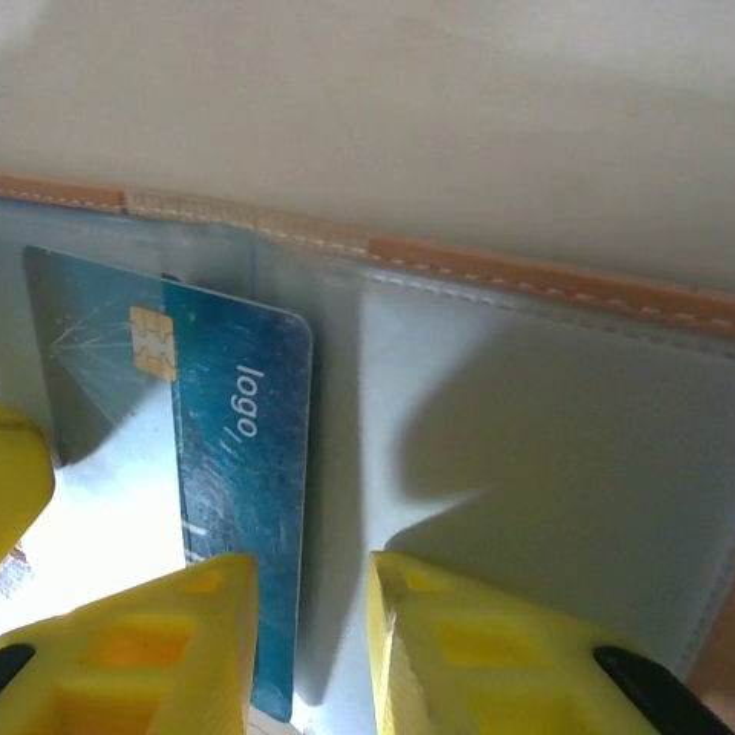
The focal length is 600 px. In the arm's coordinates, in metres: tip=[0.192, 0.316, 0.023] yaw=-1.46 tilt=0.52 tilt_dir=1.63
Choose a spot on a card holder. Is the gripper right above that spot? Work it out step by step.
Card holder: at (555, 432)
Where the gripper would land: (338, 550)
Error right in the picture ≈ 0.029 m
Error up in the picture ≈ 0.031 m
Picture right, in the arm's axes = (cos(yaw), sin(yaw)) = (cos(-1.46), sin(-1.46)) = (0.111, -0.994)
Picture up, in the arm's axes = (-sin(yaw), cos(yaw)) = (0.994, 0.111)
Move = error right × picture right + error up × picture up = 0.029 × (0.111, -0.994) + 0.031 × (0.994, 0.111) = (0.034, -0.025) m
New position = tip + move = (0.192, 0.316) + (0.034, -0.025) = (0.226, 0.291) m
Distance to move = √(0.034² + (-0.025)²) = 0.042 m
Lined up (within 0.02 m)? 0.042 ≥ 0.02, so no
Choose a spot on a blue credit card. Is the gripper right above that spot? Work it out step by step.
Blue credit card: at (126, 333)
Where the gripper would land: (338, 550)
Error right in the picture ≈ -0.039 m
Error up in the picture ≈ 0.032 m
Picture right, in the arm's axes = (cos(yaw), sin(yaw)) = (cos(-1.46), sin(-1.46)) = (0.111, -0.994)
Picture up, in the arm's axes = (-sin(yaw), cos(yaw)) = (0.994, 0.111)
Move = error right × picture right + error up × picture up = -0.039 × (0.111, -0.994) + 0.032 × (0.994, 0.111) = (0.027, 0.042) m
New position = tip + move = (0.192, 0.316) + (0.027, 0.042) = (0.219, 0.358) m
Distance to move = √(0.027² + 0.042²) = 0.050 m
Lined up (within 0.02 m)? 0.050 ≥ 0.02, so no
